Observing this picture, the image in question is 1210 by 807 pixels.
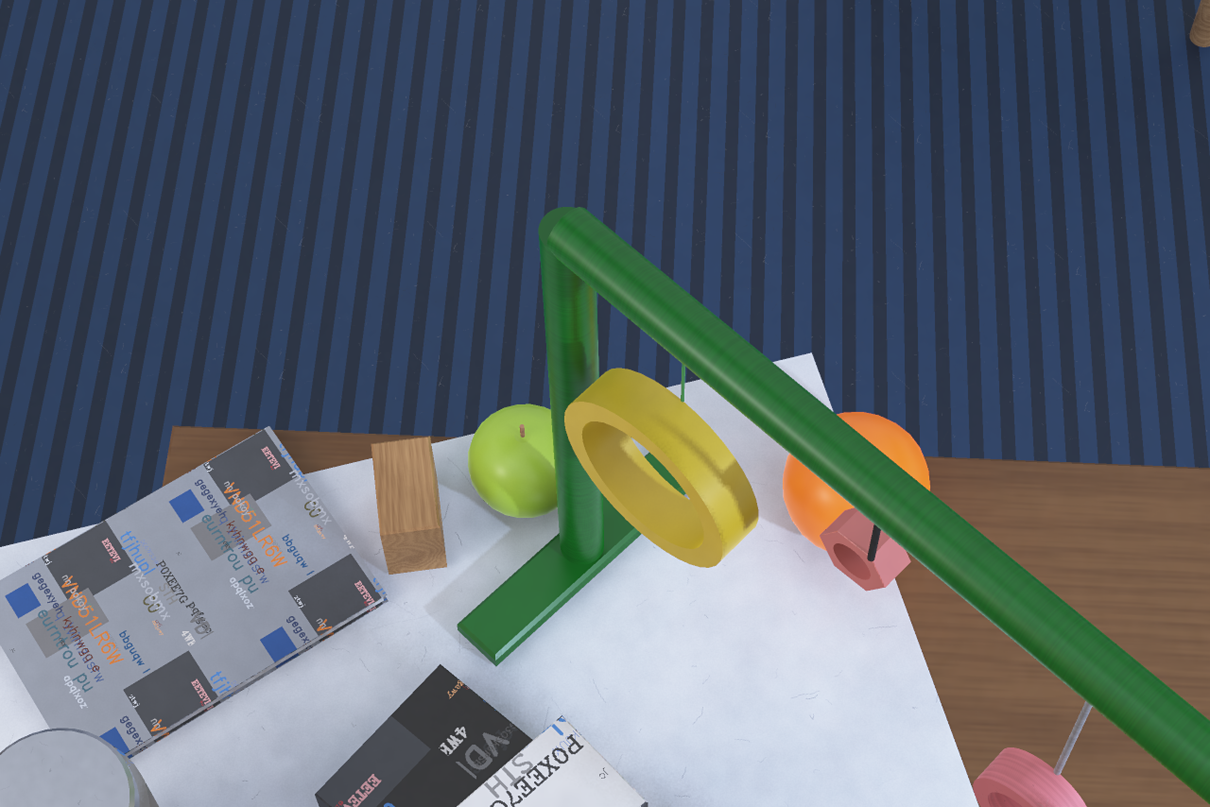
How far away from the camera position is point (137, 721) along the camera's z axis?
3.822 feet

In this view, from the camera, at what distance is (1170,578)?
1.209m

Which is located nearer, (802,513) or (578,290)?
(578,290)

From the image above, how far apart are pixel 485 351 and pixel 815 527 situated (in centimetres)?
104.1

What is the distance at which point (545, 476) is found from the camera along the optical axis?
3.901 ft

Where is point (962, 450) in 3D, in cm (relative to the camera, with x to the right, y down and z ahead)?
(34.3, 4.5, 212.4)

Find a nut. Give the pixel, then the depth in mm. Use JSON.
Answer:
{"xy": [855, 550], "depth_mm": 937}

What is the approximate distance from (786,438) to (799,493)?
0.292 metres

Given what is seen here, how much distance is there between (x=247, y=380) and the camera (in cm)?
217.3

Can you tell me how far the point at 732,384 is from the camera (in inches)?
35.33

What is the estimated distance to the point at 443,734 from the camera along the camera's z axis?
1.138m

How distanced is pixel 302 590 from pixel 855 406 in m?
1.036

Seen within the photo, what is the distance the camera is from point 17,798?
0.996m

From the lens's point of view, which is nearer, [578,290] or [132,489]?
[578,290]

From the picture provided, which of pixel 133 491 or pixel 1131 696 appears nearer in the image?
pixel 1131 696

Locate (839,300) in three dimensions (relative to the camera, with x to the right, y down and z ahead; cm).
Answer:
(23.4, -10.2, 221.0)

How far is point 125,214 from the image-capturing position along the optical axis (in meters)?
2.273

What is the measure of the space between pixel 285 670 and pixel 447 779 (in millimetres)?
120
